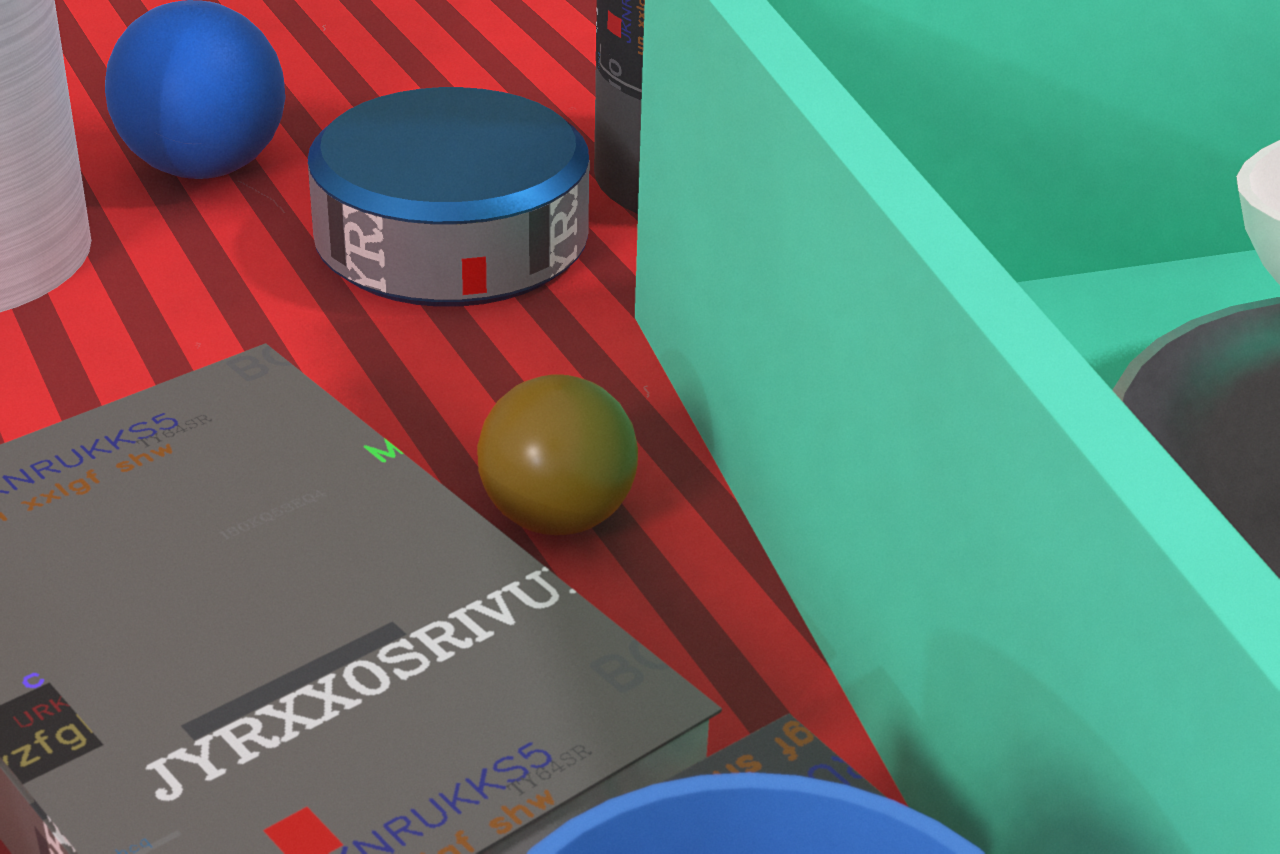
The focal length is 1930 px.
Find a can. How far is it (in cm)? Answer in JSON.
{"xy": [449, 196], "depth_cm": 55.6}
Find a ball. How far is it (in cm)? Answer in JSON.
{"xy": [557, 454], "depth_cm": 46.0}
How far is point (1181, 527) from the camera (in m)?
0.30
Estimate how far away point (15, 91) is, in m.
0.54
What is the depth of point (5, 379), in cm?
53.5
